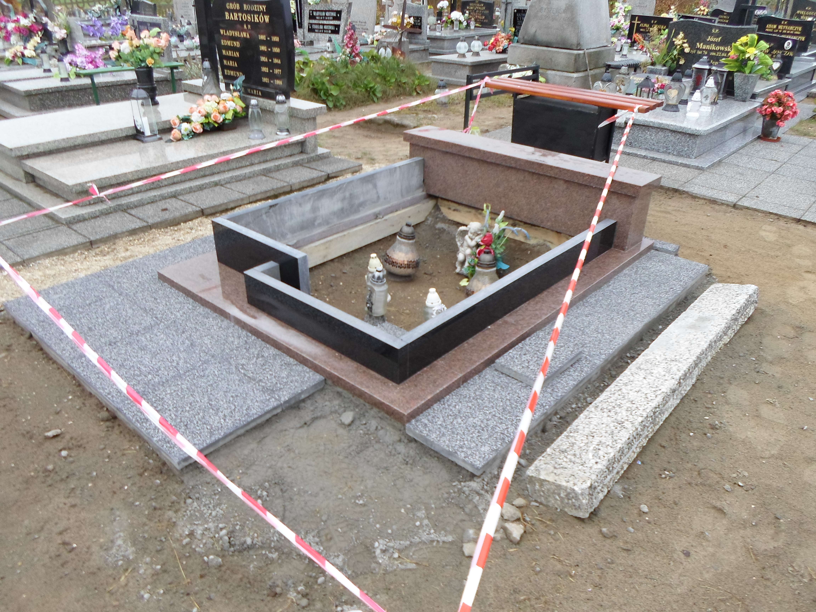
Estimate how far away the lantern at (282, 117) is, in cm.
546.5
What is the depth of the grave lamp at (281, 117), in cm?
546.5
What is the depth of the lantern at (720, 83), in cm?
618.5
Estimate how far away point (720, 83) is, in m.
6.112
